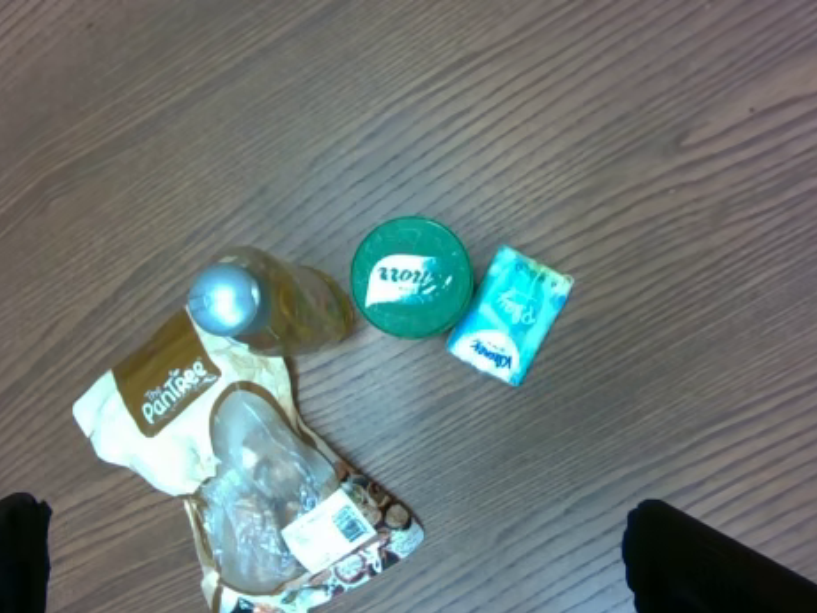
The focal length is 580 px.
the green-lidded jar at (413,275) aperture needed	6.3 cm.
